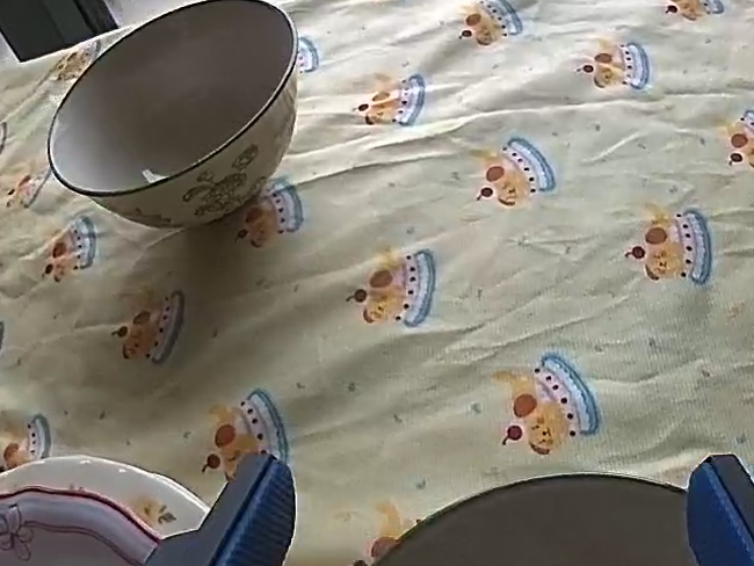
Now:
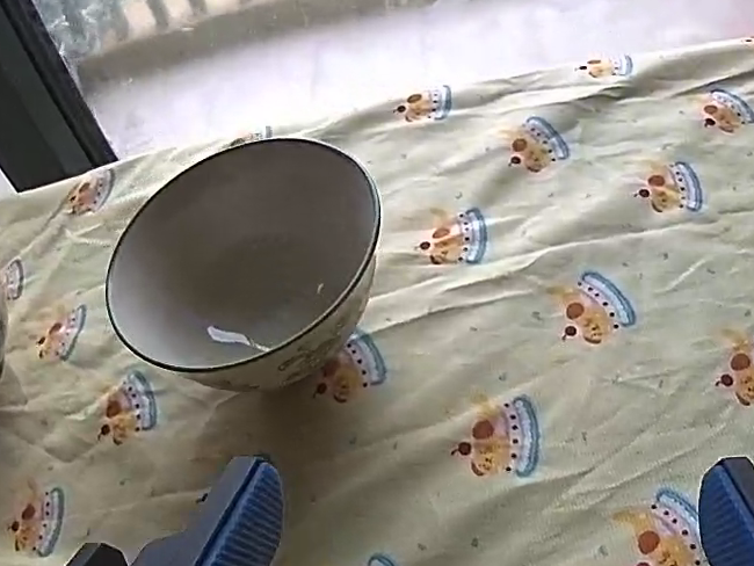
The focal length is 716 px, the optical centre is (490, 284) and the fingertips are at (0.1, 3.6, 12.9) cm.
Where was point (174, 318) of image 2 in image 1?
[106, 156]
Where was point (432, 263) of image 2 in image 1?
[366, 123]
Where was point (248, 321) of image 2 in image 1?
[174, 163]
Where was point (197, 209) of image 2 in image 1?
[149, 66]
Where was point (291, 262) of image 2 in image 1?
[217, 107]
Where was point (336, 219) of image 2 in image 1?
[261, 66]
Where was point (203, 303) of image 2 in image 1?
[140, 148]
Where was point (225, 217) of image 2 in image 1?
[172, 73]
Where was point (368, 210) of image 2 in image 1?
[287, 54]
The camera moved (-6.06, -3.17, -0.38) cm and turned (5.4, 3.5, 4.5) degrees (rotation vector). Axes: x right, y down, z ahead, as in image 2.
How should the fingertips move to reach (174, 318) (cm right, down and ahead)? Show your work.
Same point in image 1: (106, 156)
Lens distortion: too large to triangulate
Depth by eye ≈ 30.2 cm
Right of the camera ≈ -14.3 cm
Down from the camera ≈ 1.5 cm
From the fingertips = (right, down, depth) - fingertips = (-14.3, 1.5, 30.2) - (0.1, 3.6, 12.9) = (-14.4, -2.1, 17.3) cm
Between the fingers? no
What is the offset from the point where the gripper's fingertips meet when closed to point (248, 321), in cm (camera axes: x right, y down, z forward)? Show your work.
Same point in image 1: (174, 163)
Lens distortion: too large to triangulate
Depth by eye ≈ 31.7 cm
Right of the camera ≈ -11.1 cm
Down from the camera ≈ 1.7 cm
From the fingertips = (right, down, depth) - fingertips = (-11.1, 1.7, 31.7) - (0.1, 3.6, 12.9) = (-11.2, -1.9, 18.8) cm
Between the fingers? no
